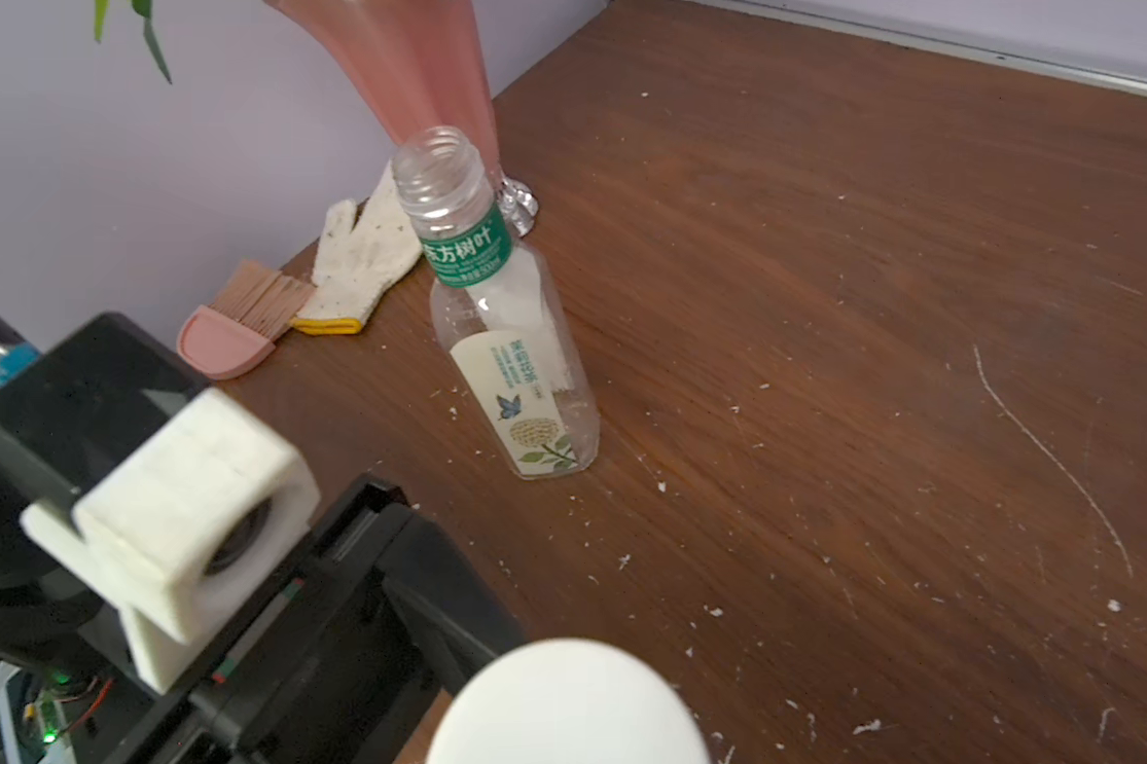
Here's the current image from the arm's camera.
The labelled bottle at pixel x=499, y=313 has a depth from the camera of 34.3 cm.
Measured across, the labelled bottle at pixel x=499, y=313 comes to 6.6 cm.
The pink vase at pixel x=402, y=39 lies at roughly 42.9 cm from the camera.
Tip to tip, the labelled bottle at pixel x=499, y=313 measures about 19.8 cm.
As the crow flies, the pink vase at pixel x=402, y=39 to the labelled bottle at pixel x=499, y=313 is 20.5 cm.
